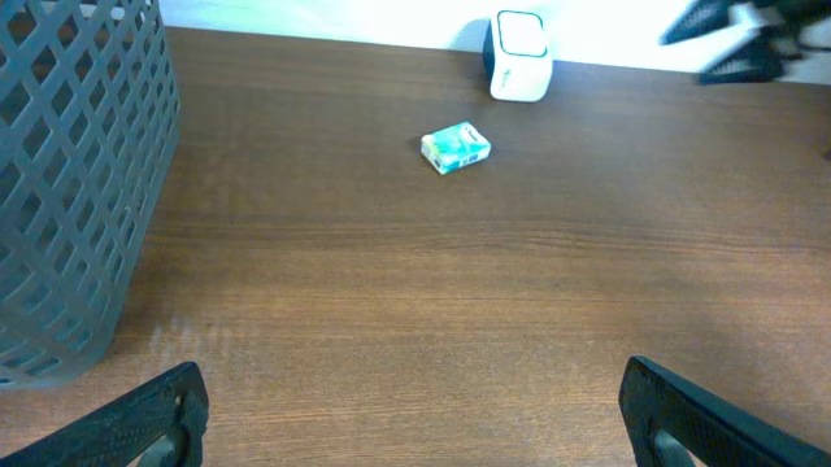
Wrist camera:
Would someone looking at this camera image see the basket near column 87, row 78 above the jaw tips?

Yes.

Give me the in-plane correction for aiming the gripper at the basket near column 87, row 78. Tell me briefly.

Just 8.6 inches to the left and 1.7 inches up.

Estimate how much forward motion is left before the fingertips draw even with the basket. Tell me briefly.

I'd say 8.8 inches.

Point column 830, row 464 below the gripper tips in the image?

Yes.

